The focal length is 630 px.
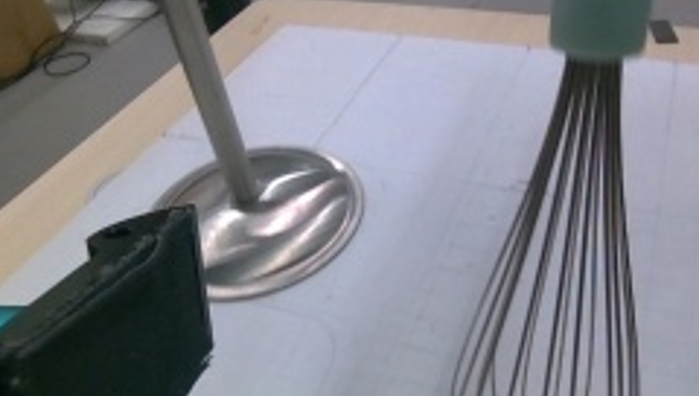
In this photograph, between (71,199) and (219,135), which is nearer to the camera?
(219,135)

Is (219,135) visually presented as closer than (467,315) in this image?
No

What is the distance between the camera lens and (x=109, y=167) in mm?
515

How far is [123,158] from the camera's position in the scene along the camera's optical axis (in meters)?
0.521

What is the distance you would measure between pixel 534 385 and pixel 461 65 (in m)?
0.323

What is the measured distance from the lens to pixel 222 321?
378mm

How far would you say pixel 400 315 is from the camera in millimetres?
357

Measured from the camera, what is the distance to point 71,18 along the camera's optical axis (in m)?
2.297

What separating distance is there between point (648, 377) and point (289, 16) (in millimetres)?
555

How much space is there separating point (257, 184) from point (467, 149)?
0.152 metres

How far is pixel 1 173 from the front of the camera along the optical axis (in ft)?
5.678

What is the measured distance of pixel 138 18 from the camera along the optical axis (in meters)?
2.260

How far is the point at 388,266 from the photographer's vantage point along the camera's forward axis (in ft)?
1.271

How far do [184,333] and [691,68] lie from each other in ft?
1.739

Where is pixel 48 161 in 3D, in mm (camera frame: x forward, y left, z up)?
(1736, 754, 93)

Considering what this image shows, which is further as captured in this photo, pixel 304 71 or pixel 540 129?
pixel 304 71

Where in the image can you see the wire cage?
(551, 330)

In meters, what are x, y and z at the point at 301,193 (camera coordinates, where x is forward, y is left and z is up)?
(0.442, 0.031, 0.003)
